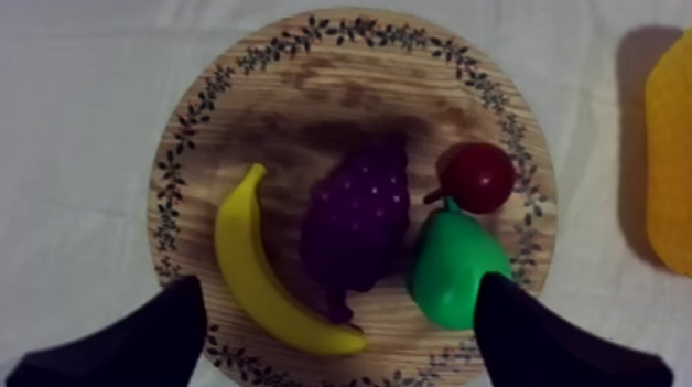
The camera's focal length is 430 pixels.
Please report the distance between the lens and pixel 316,88.
(A) 765 mm
(B) 303 mm
(C) 482 mm
(D) 191 mm
(B)

Distance from pixel 316,88 to pixel 425,242?
(A) 200 mm
(B) 134 mm
(B)

How far off is pixel 425,242 from whoever took this picture?
(A) 524 mm
(B) 129 mm
(C) 64 mm
(D) 260 mm
(D)

Is pixel 227,315 more than 200 mm from where the picture was taken?
(A) Yes
(B) No
(A)

the camera and pixel 450,261 more than 490 mm apart?
(A) Yes
(B) No
(B)

Now find how far pixel 227,315 is from pixel 613,205.
(A) 305 mm
(B) 452 mm
(C) 670 mm
(D) 206 mm
(A)

Work out how far pixel 613,205 is from the camera's viewpoint.
(A) 508 mm
(B) 892 mm
(C) 289 mm
(C)

